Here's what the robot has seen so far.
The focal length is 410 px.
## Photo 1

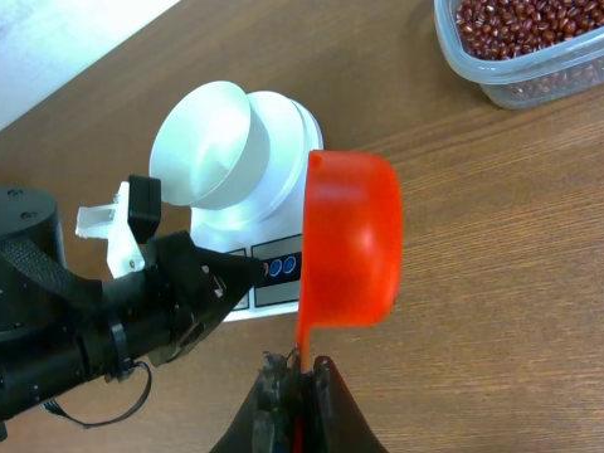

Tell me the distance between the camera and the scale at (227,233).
39.2 centimetres

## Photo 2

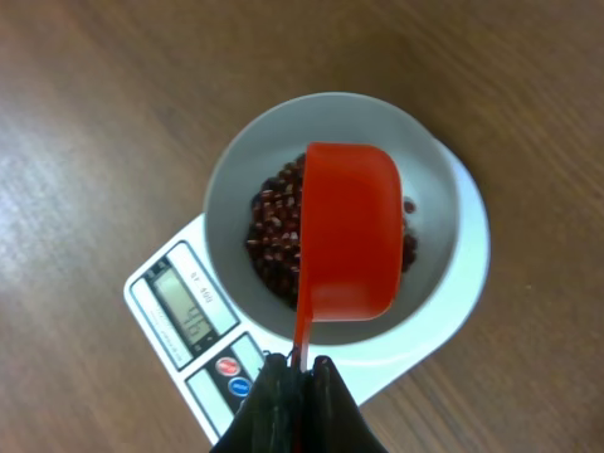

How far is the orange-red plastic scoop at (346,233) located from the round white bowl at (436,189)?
11.4 centimetres

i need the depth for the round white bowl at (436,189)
19.8 centimetres

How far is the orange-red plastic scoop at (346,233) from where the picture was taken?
10.0 centimetres

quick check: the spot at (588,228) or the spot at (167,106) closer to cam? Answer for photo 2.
the spot at (588,228)

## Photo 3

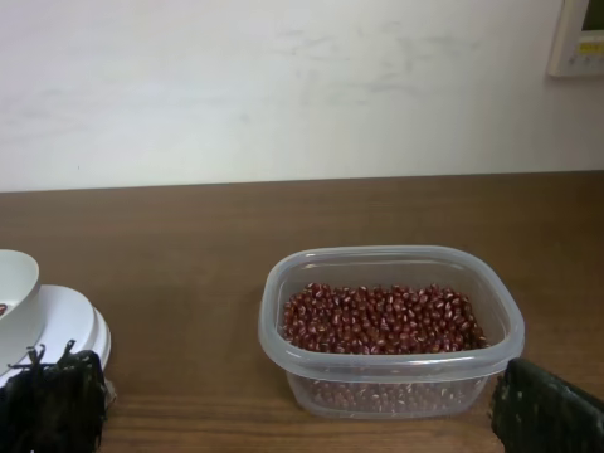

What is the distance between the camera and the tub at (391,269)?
31.7 centimetres

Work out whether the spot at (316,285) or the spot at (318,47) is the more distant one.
the spot at (318,47)

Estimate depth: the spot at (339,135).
59.7 centimetres

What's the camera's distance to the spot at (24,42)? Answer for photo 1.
69.0 centimetres

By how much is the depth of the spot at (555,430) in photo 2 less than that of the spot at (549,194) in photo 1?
4.6 centimetres

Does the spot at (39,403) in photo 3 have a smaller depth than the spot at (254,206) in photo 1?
yes

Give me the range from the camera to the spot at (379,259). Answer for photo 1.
8.9 centimetres

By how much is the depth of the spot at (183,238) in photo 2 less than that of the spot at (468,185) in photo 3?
31.6 centimetres

